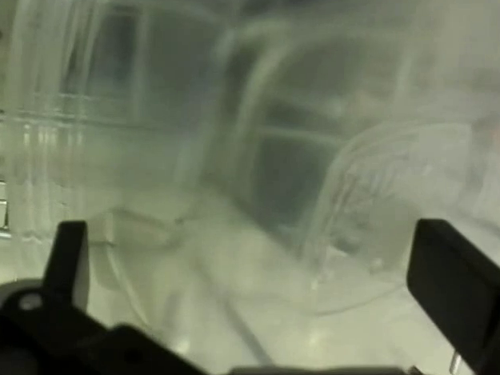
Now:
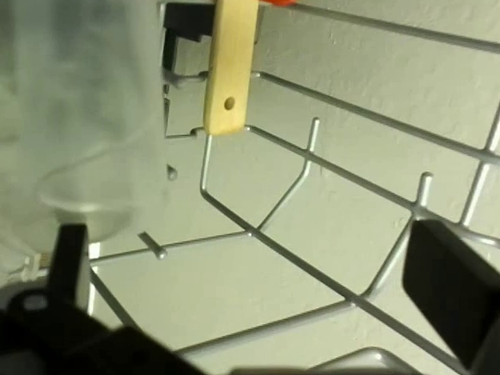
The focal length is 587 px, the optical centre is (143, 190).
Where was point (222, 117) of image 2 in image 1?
out of view
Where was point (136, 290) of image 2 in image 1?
out of view
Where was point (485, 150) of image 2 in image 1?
out of view
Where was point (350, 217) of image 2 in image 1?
out of view
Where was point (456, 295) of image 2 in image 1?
on the gripper
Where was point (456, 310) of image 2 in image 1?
on the gripper
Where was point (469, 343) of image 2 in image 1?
on the gripper
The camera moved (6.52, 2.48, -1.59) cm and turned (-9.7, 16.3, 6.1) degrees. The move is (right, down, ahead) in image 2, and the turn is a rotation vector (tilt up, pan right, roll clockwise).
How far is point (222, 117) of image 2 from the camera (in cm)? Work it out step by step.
In image 1: out of view, so can't triangulate
Estimated depth ≈ 31.8 cm
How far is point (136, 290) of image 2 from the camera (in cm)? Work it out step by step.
In image 1: out of view, so can't triangulate
Estimated depth ≈ 80.4 cm
